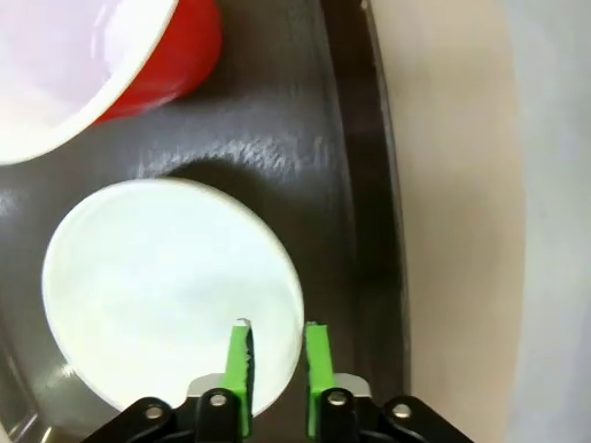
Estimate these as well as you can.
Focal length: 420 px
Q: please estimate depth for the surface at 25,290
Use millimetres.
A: 225 mm.
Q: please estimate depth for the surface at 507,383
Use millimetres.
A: 211 mm.
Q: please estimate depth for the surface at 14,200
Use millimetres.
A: 209 mm.
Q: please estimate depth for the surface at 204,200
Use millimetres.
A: 162 mm.
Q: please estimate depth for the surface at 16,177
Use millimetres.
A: 205 mm.
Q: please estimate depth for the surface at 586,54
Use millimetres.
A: 900 mm.
